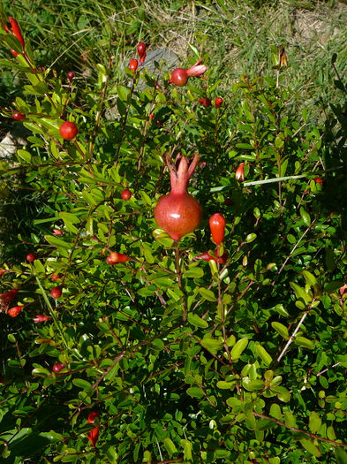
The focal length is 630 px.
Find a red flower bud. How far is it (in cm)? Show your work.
Position in the image: (217, 227)
Edges: (216, 213), (218, 244)
Apparent span = √((218 − 216)² + (244 − 213)²) = 31 px
Physical span ≈ 2.5 cm
Depth = focal length × physical span ÷ apparent span = 630 × 2.5 ÷ 31 = 50.8 cm
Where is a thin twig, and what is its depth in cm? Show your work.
Position in the image: (293, 335)
Edges: (277, 361), (310, 307)
Apparent span = √((310 − 277)² + (361 − 307)²) = 63 px
Physical span ≈ 5.4 cm
Depth = focal length × physical span ÷ apparent span = 630 × 5.4 ÷ 63 = 54.0 cm
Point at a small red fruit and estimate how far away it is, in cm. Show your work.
Position in the image: (187, 73)
Edges: (169, 81), (204, 65)
Apparent span = √((204 − 169)² + (81 − 65)²) = 38 px
Physical span ≈ 3.8 cm
Depth = focal length × physical span ÷ apparent span = 630 × 3.8 ÷ 38 = 63.0 cm
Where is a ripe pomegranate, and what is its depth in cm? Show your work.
Position in the image: (178, 201)
Edges: (176, 240), (182, 155)
Apparent span = √((182 − 176)² + (240 − 155)²) = 85 px
Physical span ≈ 6.7 cm
Depth = focal length × physical span ÷ apparent span = 630 × 6.7 ÷ 85 = 49.7 cm
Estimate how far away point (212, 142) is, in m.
0.789
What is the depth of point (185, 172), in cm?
49.6
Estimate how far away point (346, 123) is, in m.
0.738
